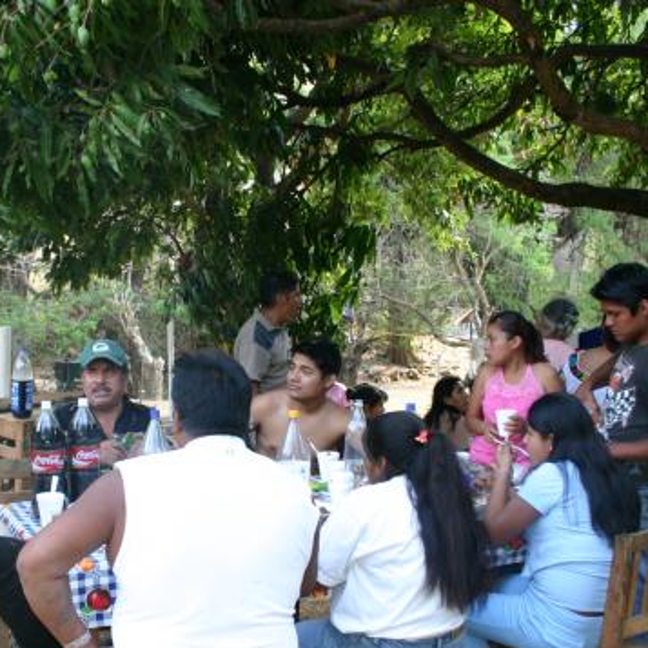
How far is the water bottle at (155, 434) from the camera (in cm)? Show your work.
Endpoints: (157, 408), (151, 454)
Actual size ≈ 18.0 cm
Size in pixels = √((157 - 151)² + (454 - 408)²) = 46 px
Focal length ≈ 910 px
Depth = focal length × actual size / size in pixels = 910 × 18.0 / 46 = 356.1 cm
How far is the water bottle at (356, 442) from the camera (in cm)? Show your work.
Endpoints: (354, 399), (355, 486)
Actual size ≈ 38.3 cm
Size in pixels = √((355 - 354)² + (486 - 399)²) = 87 px
Depth = focal length × actual size / size in pixels = 910 × 38.3 / 87 = 400.6 cm
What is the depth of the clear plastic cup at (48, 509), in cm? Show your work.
Endpoints: (44, 492), (44, 527)
Actual size ≈ 12.1 cm
Size in pixels = 527 - 492 = 35 px
Depth = focal length × actual size / size in pixels = 910 × 12.1 / 35 = 314.6 cm
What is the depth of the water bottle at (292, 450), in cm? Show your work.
Endpoints: (296, 409), (294, 473)
Actual size ≈ 29.1 cm
Size in pixels = √((296 - 294)² + (473 - 409)²) = 64 px
Depth = focal length × actual size / size in pixels = 910 × 29.1 / 64 = 413.8 cm
